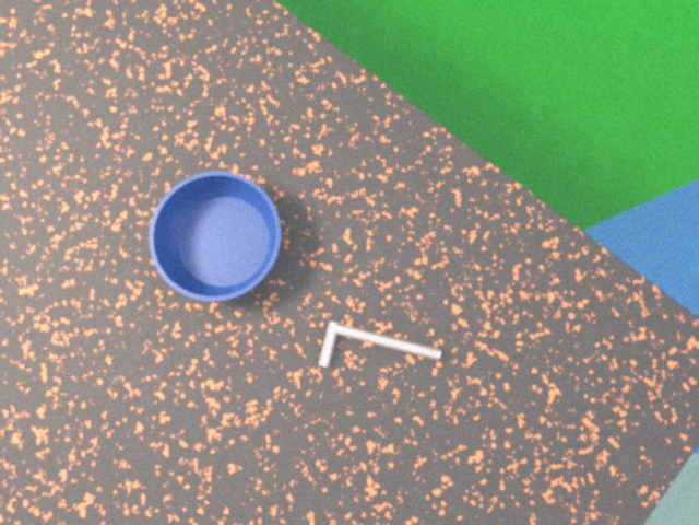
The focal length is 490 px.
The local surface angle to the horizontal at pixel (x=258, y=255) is 1 deg.
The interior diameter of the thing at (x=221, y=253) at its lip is 0.09 meters.
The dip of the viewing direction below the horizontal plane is 82 deg.
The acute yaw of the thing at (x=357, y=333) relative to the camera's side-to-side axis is 14 deg.
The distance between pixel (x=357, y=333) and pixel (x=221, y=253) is 0.12 meters.
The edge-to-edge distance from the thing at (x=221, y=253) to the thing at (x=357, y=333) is 0.06 meters.
